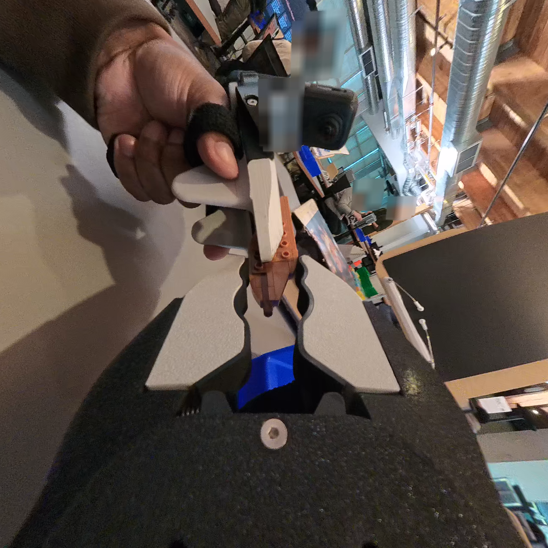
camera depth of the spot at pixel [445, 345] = 0.48 m
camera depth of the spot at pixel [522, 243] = 0.52 m
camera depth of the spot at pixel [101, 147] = 0.21 m
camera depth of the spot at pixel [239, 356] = 0.07 m
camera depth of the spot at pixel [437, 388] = 0.06 m
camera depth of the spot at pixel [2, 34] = 0.14 m
